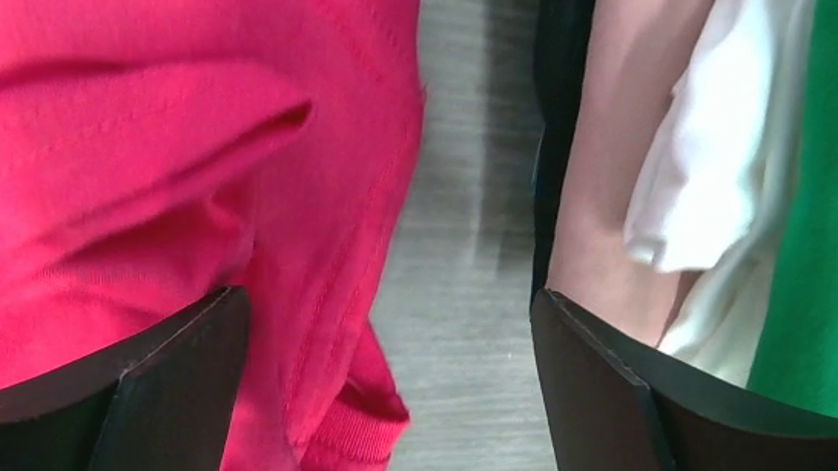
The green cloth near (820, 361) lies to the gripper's right.
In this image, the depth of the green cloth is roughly ten centimetres.
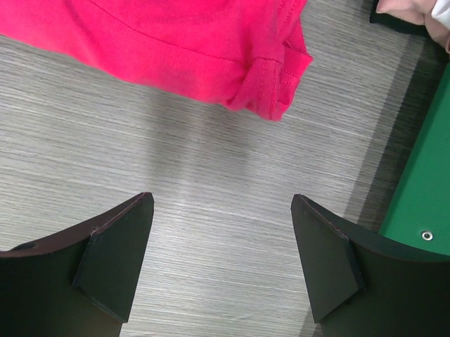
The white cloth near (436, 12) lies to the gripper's right.
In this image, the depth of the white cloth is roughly sixteen centimetres.
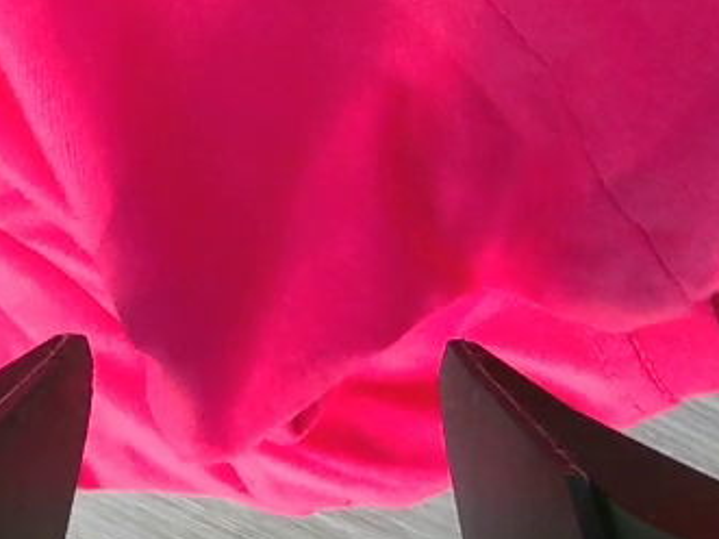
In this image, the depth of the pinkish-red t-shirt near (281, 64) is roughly fifteen centimetres.
